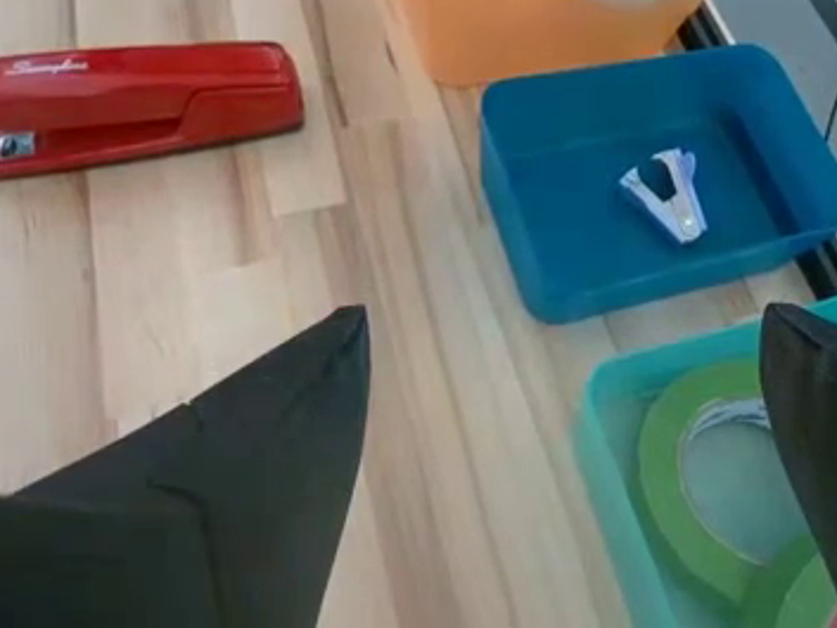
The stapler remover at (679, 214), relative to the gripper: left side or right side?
Right
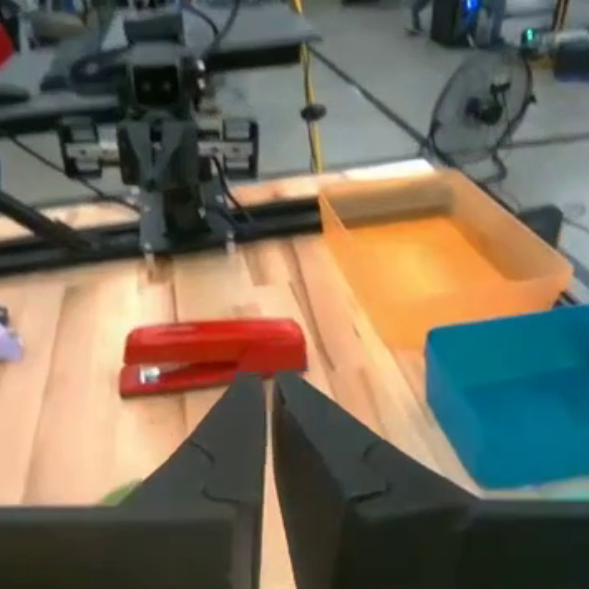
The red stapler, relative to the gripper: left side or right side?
Left
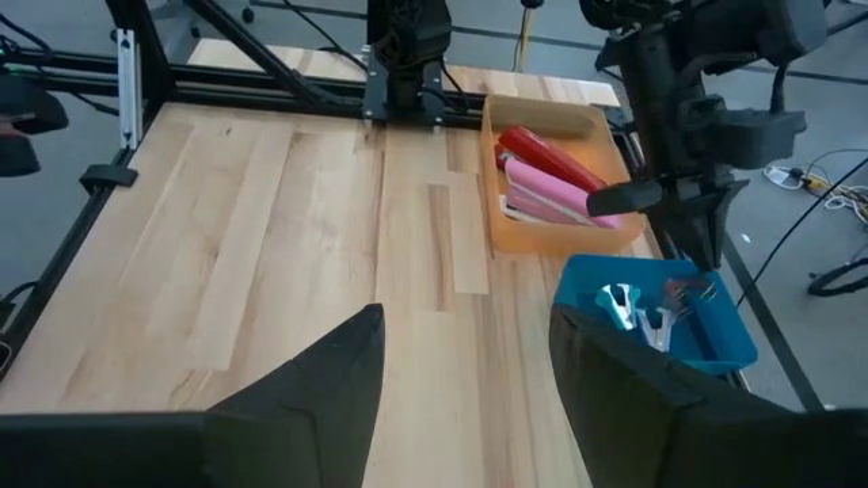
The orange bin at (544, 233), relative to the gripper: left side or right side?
Right
